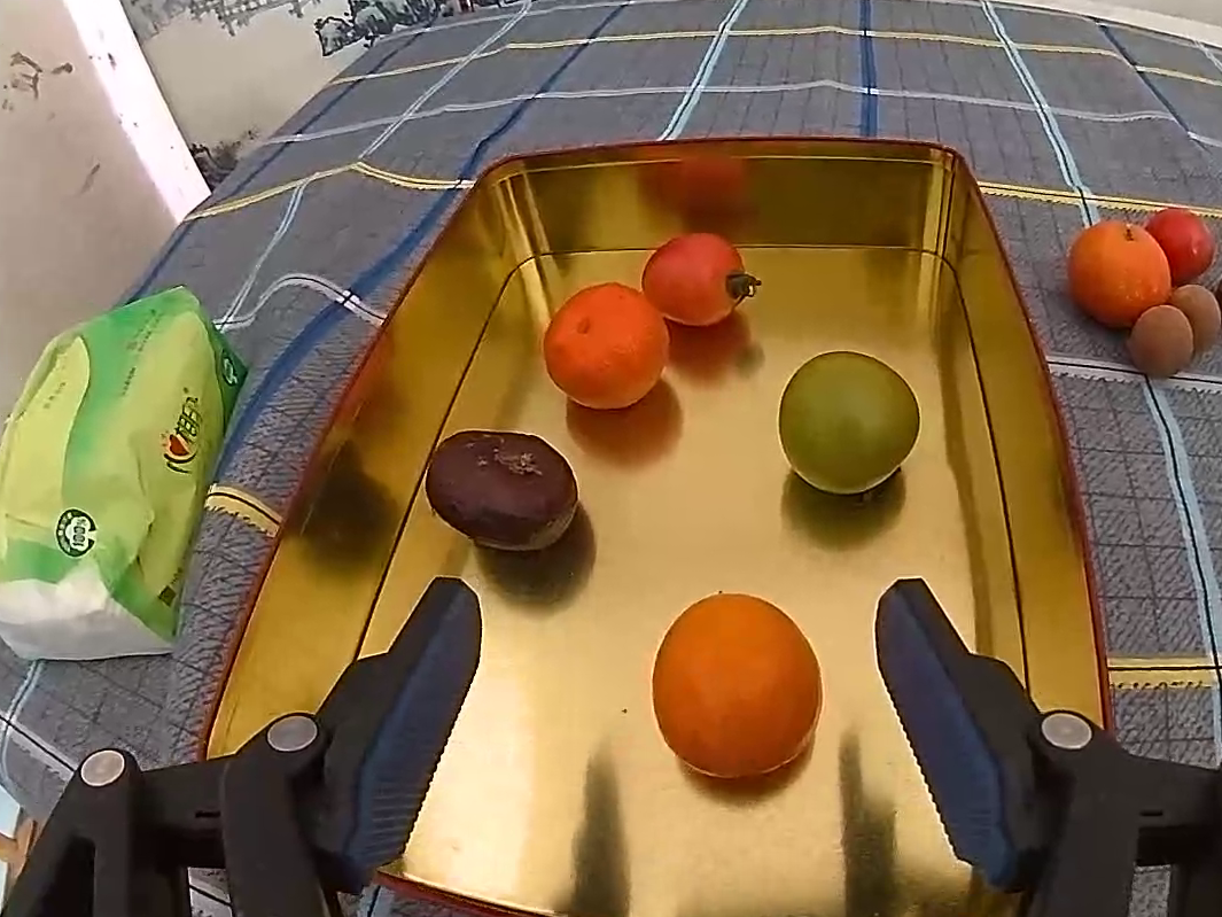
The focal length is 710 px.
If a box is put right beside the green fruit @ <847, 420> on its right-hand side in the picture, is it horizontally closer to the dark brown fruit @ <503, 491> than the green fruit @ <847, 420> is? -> no
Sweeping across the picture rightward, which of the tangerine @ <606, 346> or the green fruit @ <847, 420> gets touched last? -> the green fruit
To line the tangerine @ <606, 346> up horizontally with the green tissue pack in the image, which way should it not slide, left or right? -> right
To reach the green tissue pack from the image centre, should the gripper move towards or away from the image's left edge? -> towards
